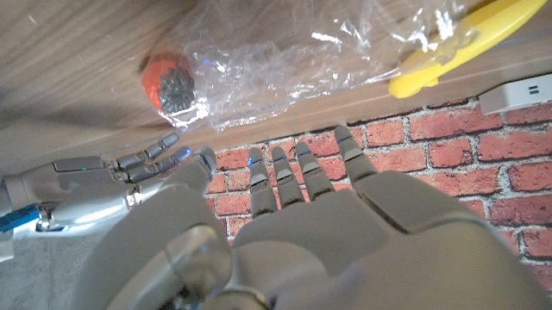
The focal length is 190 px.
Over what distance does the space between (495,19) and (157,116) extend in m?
0.38

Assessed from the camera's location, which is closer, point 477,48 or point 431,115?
point 477,48

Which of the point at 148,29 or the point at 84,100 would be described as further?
the point at 84,100

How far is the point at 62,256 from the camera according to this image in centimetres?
70.2

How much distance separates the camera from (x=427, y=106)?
487mm

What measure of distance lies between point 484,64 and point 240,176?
0.58 m

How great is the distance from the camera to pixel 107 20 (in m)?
0.12

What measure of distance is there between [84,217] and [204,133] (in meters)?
0.27

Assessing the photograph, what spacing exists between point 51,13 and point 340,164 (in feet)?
1.79

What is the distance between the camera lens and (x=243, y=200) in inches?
24.97

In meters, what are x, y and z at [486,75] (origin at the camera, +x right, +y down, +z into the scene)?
(0.364, -0.132, 0.325)

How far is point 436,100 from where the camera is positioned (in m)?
0.44

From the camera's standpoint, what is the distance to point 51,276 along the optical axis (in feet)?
2.19

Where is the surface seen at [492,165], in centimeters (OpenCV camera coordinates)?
(51.9, 1.2, 45.1)

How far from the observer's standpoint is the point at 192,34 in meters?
0.14

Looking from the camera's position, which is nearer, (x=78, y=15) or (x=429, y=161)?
(x=78, y=15)

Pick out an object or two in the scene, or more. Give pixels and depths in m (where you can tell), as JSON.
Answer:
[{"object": "white power strip", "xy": [517, 93]}, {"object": "yellow banana", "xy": [467, 39], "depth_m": 0.168}]

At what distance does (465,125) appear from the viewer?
466 millimetres
